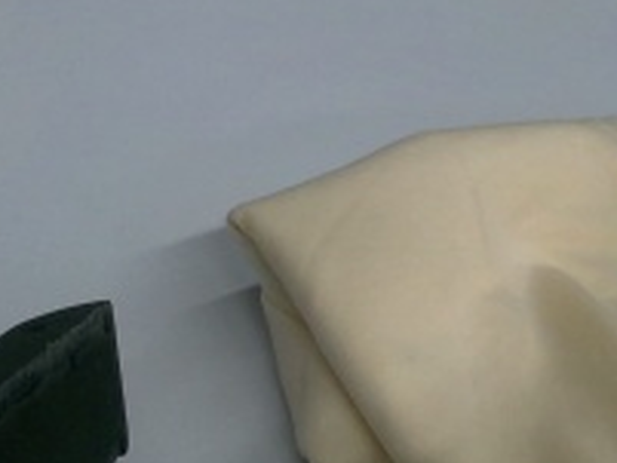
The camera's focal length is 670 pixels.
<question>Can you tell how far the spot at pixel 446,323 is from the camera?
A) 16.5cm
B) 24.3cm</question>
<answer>A)</answer>
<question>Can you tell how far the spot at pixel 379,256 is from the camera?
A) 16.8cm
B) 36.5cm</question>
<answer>A)</answer>
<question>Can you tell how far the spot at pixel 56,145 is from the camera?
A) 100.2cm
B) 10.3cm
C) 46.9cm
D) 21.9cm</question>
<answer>D)</answer>
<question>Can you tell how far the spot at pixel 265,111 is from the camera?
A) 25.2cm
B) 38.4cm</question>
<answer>A)</answer>
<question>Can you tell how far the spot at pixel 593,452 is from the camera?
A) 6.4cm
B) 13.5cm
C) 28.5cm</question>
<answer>B)</answer>
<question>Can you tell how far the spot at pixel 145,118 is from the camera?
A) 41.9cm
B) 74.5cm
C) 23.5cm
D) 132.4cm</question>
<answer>C)</answer>
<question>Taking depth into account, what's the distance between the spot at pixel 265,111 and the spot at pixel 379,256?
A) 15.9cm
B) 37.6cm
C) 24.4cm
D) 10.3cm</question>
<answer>D)</answer>
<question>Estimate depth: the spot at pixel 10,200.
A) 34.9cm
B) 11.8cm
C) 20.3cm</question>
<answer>C)</answer>
